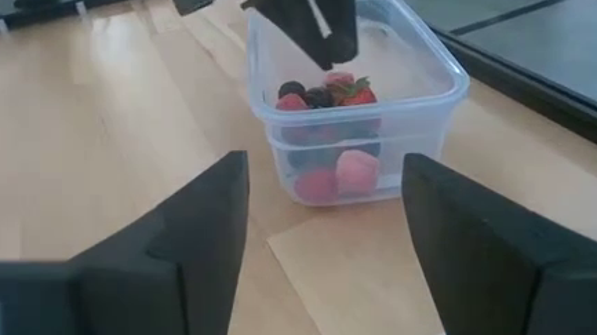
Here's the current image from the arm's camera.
Input: Fingertips to the box located at column 415, row 75, what's the distance, in mm?
Output: 233
